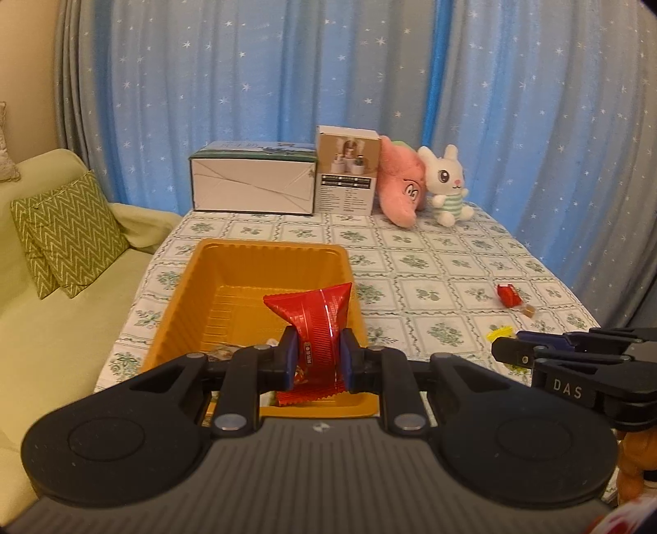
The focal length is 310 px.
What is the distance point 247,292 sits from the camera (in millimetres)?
438

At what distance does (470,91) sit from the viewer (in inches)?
27.35

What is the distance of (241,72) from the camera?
2.653 ft

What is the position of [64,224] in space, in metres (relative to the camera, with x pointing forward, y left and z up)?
(0.796, 0.901, 0.124)

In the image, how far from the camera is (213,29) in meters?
0.748

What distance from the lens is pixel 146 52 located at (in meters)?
0.826

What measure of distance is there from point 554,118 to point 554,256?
20.72 inches

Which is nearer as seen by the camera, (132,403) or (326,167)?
(132,403)

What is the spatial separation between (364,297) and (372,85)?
0.659m

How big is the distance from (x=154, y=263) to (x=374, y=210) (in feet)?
1.650

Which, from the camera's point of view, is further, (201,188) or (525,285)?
(201,188)

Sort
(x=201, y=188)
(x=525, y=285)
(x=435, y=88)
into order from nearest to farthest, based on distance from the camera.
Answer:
(x=525, y=285) < (x=201, y=188) < (x=435, y=88)

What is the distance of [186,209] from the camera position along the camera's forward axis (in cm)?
115.3

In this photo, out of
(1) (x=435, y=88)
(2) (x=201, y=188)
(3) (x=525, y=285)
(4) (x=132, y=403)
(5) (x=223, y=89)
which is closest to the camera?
(4) (x=132, y=403)

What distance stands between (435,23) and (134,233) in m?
1.271

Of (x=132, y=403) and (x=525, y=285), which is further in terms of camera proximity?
(x=525, y=285)

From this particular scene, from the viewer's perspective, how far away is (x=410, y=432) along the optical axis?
56mm

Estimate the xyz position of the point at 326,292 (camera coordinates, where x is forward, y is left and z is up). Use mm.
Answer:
(166, -3, -18)

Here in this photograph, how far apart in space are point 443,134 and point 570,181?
1.641ft

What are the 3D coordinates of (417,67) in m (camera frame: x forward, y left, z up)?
(0.678, -0.261, 0.516)

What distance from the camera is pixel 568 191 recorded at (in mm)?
770

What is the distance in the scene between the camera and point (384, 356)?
98 mm

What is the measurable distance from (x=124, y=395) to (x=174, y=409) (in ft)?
0.052
